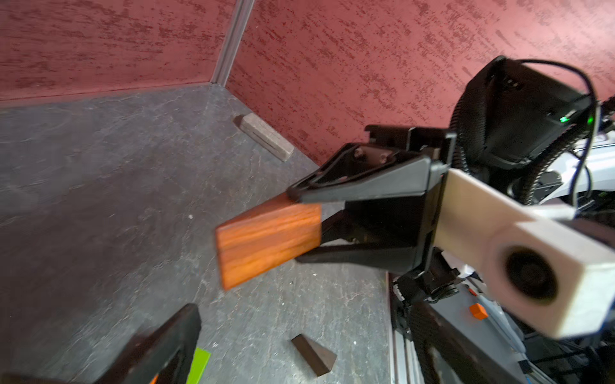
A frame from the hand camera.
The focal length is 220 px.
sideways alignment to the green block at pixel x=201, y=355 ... 110mm left
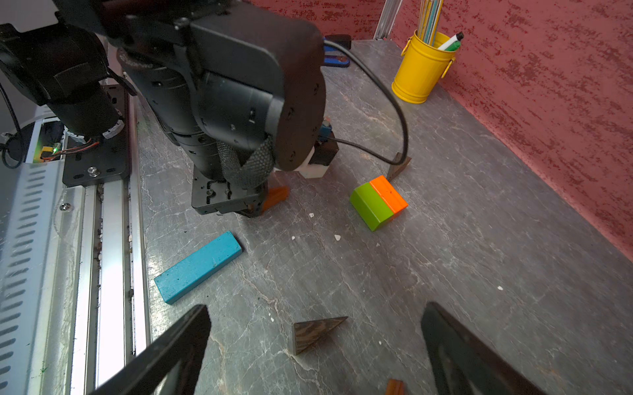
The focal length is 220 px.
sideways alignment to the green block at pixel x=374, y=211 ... 85mm right
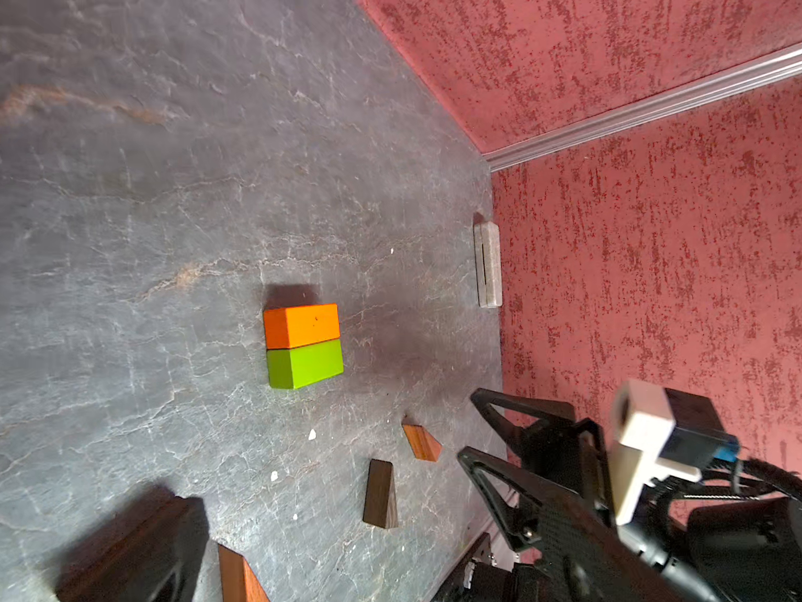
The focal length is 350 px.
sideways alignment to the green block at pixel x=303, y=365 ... 57mm left
